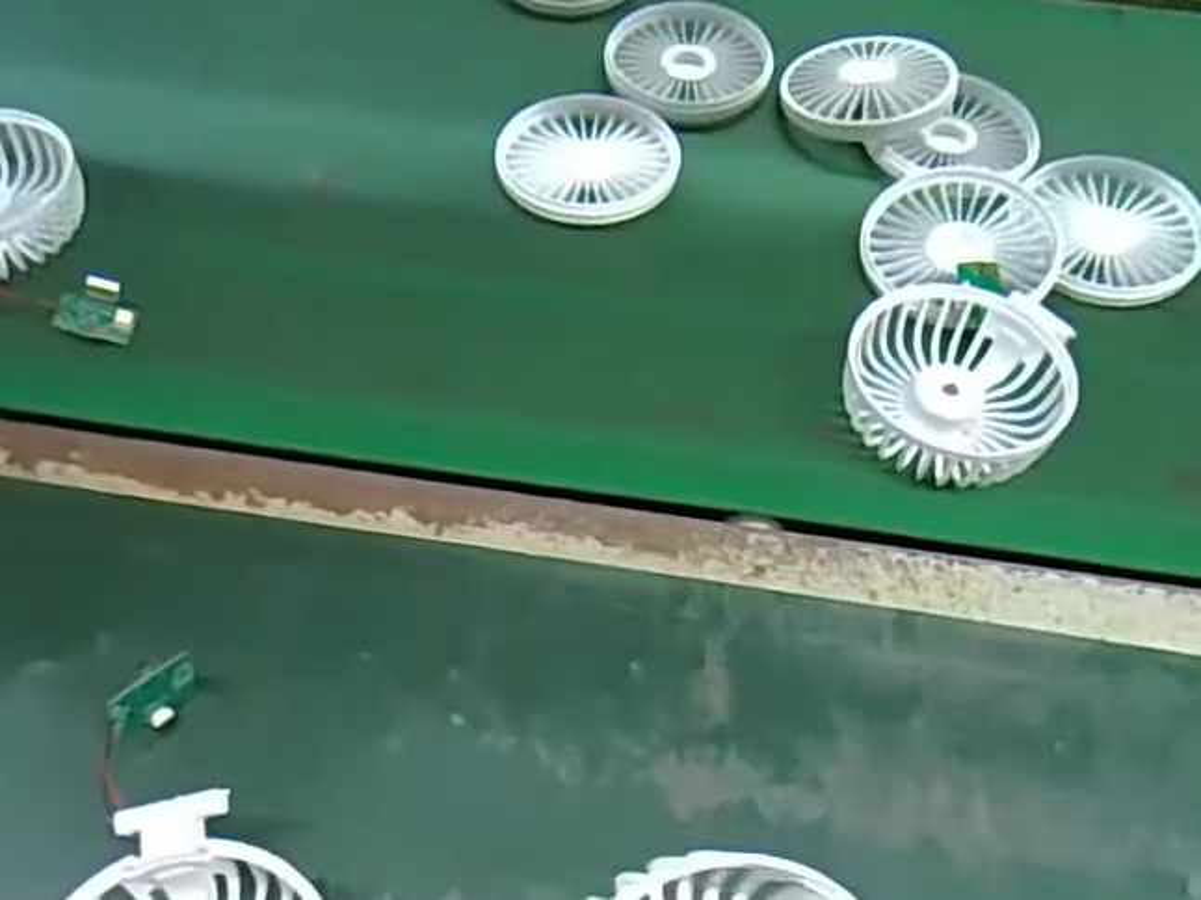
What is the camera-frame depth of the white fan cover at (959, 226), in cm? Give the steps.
Opposite edges: (859, 234), (1061, 243)
Physical span across the view ≈ 9.3 cm
Span in the image = √((1061 − 859)² + (243 − 234)²) = 202 px
Focal length ≈ 1120 px
Depth = focal length × physical span / span in the image = 1120 × 9.3 / 202 = 51.6 cm
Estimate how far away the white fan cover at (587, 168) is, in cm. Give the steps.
Opposite edges: (493, 157), (682, 157)
Physical span across the view ≈ 9.3 cm
Span in the image = 682 − 493 = 189 px
Depth = focal length × physical span / span in the image = 1120 × 9.3 / 189 = 55.1 cm
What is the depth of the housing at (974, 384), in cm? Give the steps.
Opposite edges: (842, 384), (1079, 384)
Physical span across the view ≈ 9.8 cm
Span in the image = 1079 − 842 = 237 px
Depth = focal length × physical span / span in the image = 1120 × 9.8 / 237 = 46.3 cm
